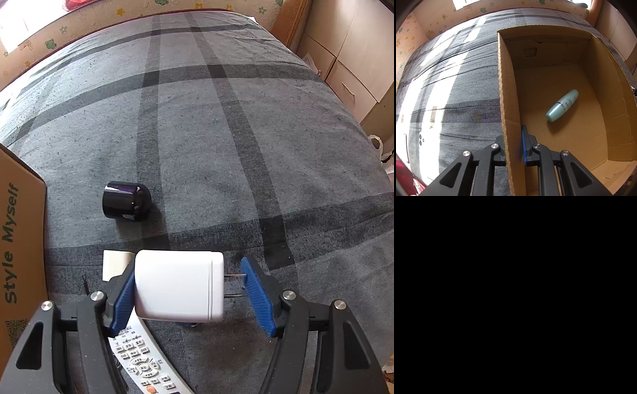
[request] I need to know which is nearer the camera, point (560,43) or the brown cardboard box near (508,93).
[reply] the brown cardboard box near (508,93)
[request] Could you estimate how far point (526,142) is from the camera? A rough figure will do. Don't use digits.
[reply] three inches
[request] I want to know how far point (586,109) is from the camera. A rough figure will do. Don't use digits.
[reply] six inches
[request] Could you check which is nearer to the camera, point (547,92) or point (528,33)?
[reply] point (528,33)
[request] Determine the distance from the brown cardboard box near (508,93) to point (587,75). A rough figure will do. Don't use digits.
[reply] nine inches
